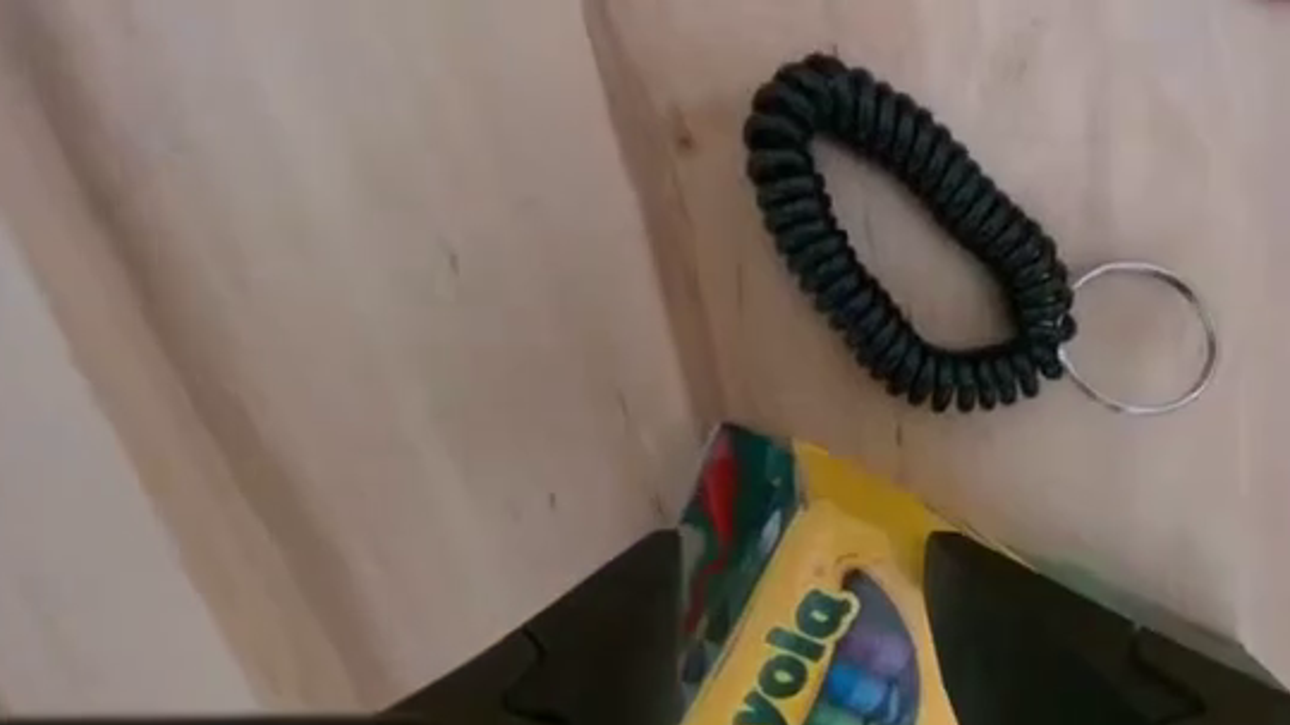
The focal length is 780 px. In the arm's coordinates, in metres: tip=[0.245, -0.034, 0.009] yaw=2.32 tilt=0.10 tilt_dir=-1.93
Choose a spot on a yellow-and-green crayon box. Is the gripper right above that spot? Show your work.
Yellow-and-green crayon box: at (802, 695)
Spot straight below the gripper: (810, 572)
Error right in the image ~ -0.001 m
Error up in the image ~ -0.018 m
Image right, in the arm's axes = (cos(yaw), sin(yaw)) = (cos(2.32), sin(2.32)) = (-0.681, 0.732)
Image up, in the arm's axes = (-sin(yaw), cos(yaw)) = (-0.732, -0.681)
Move = error right * image right + error up * image up = -0.001 * (-0.681, 0.732) + (-0.018) * (-0.732, -0.681) = (0.014, 0.012) m
Goal = tip + move = (0.245, -0.034) + (0.014, 0.012) = (0.259, -0.022) m
Length of the move = sqrt(0.014**2 + 0.012**2) = 0.018 m
Lined up (within 0.02 m)? 0.018 < 0.02, so yes
